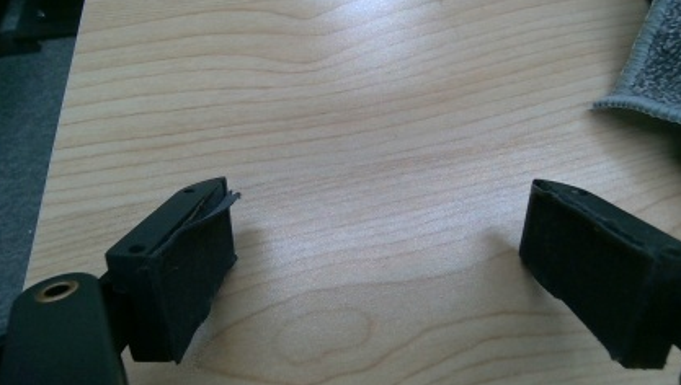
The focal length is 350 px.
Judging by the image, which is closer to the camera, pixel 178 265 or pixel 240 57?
pixel 178 265

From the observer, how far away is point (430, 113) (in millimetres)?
122

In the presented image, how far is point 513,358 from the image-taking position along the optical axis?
0.290 feet

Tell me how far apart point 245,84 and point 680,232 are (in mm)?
145

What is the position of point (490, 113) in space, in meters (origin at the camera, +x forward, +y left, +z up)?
(0.122, -0.052, 0.027)

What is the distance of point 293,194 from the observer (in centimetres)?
10.8

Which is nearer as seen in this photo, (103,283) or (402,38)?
(103,283)

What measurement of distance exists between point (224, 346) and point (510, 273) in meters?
0.08

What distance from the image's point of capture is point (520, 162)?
113mm

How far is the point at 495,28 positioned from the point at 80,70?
0.16 meters

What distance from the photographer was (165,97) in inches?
4.96

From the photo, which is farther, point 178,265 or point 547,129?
point 547,129

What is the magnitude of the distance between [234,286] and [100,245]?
0.04 metres

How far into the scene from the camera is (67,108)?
0.12 metres

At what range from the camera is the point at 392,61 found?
13.3 centimetres

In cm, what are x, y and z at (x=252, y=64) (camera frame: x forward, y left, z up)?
(13.3, 3.3, 4.8)

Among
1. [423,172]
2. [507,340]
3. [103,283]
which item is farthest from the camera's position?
[423,172]

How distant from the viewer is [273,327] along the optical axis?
9.2cm

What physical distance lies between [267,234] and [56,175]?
7.3 cm

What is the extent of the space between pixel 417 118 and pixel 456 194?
3.1 centimetres

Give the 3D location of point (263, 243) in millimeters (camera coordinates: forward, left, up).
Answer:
(102, 22, -15)

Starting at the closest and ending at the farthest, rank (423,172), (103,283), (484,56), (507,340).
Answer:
(103,283) → (507,340) → (423,172) → (484,56)

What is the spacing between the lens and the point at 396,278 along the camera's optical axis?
0.10 meters
